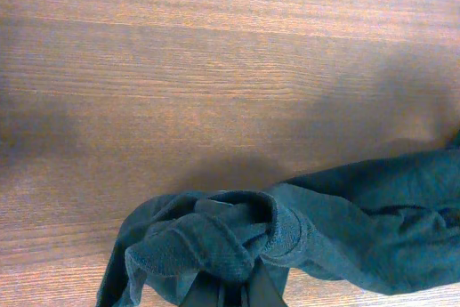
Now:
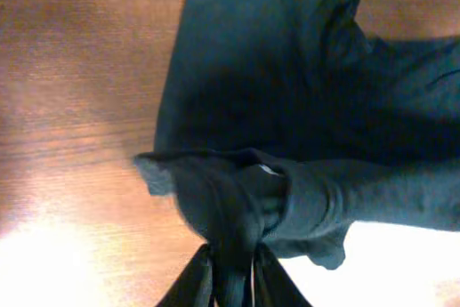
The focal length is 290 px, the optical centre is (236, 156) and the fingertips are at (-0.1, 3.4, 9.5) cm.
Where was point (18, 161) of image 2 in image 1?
out of view
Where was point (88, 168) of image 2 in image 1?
[34, 267]
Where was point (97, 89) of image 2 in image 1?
[62, 198]
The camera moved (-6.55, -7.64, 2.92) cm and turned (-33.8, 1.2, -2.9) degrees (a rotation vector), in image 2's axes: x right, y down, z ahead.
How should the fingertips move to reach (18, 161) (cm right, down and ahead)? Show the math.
Same point in image 1: out of view, so can't triangulate
Depth: about 21.5 cm
Right of the camera: about -16.4 cm
Down from the camera: about 0.4 cm
From the fingertips = (right, down, depth) - fingertips = (-16.4, 0.4, 21.5) - (-0.1, 3.4, 9.5) = (-16.3, -3.0, 12.0) cm
Would closing now pinch that exact spot? no
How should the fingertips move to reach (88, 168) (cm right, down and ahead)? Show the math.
Same point in image 1: (34, 267)
Lens distortion: small
With the camera's turn undone = (34, 267) rotated by (33.8, -1.2, 2.9) degrees = (31, 80)
Parallax in y = 80 - 168 = -88 px
Pixels from centre = 80 - 156 = -76 px
Depth = (focal length * move down - pixels from centre * move ahead) / parallax = (290 * (-7.64) - (-76) * 2.92) / (-88) = (-2215.6 - (-221.92)) / (-88) = -1993.68 / (-88) = 22.7 cm
Right of the camera = (x - centre x) * depth / focal length = (88 - 236) * 22.7 / 290 = -11.6 cm
Down from the camera = (y - centre y) * depth / focal length = (168 - 156) * 22.7 / 290 = 0.9 cm
From the fingertips = (right, down, depth) - fingertips = (-11.6, 0.9, 22.7) - (-0.1, 3.4, 9.5) = (-11.5, -2.5, 13.2) cm
Would closing now pinch that exact spot? no
